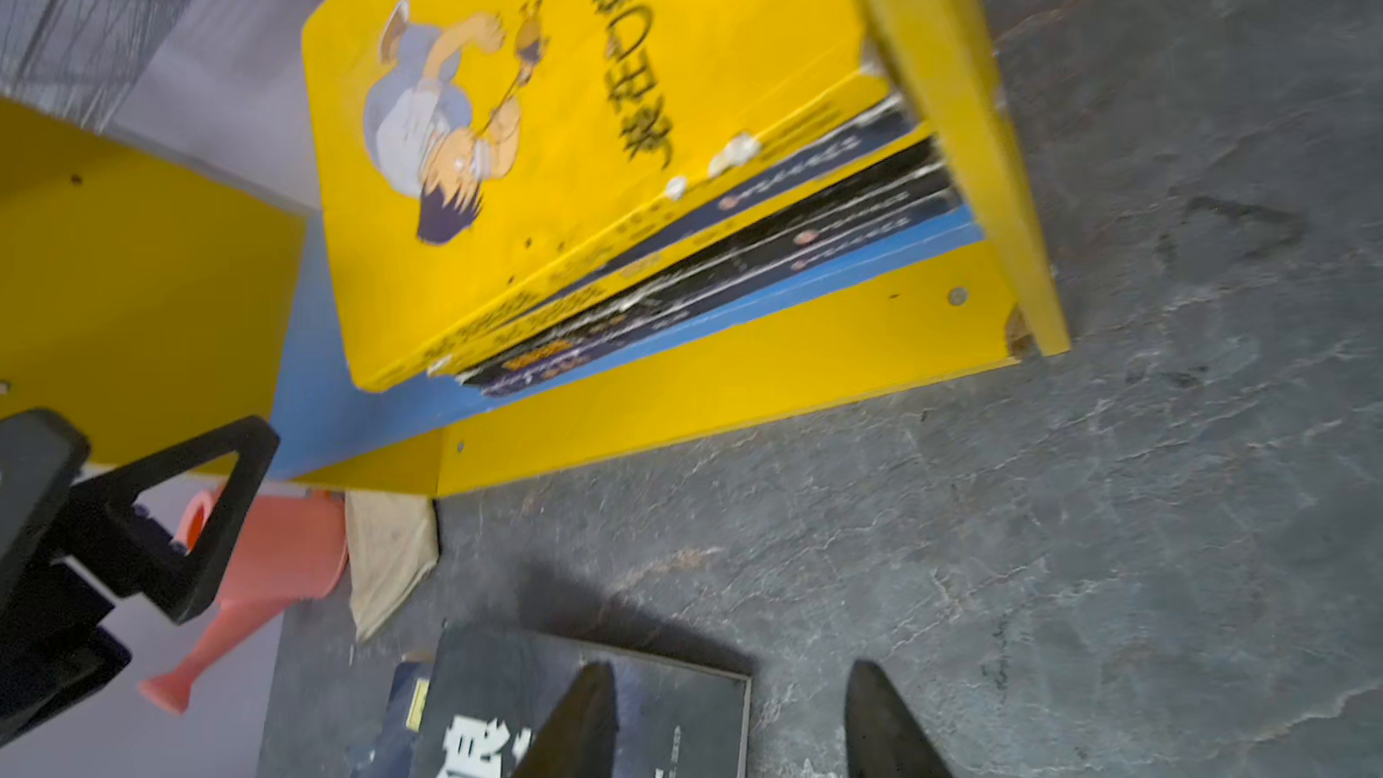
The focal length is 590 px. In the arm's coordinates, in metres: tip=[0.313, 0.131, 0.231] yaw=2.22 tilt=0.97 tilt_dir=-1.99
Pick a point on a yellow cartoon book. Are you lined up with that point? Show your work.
Yellow cartoon book: at (570, 107)
Spot straight below the gripper: (1001, 619)
Gap right in the picture ≈ -0.051 m
Gap up in the picture ≈ 0.134 m
Picture right, in the arm's axes = (cos(yaw), sin(yaw)) = (cos(2.22), sin(2.22)) = (-0.605, 0.797)
Picture up, in the arm's axes = (-sin(yaw), cos(yaw)) = (-0.797, -0.605)
Move = gap right · picture right + gap up · picture up = -0.051 · (-0.605, 0.797) + 0.134 · (-0.797, -0.605) = (-0.076, -0.122) m
Goal = tip + move = (0.313, 0.131) + (-0.076, -0.122) = (0.237, 0.009) m
Distance to move = √((-0.076)² + (-0.122)²) = 0.144 m
Lined up (within 0.02 m)? 0.144 ≥ 0.02, so no
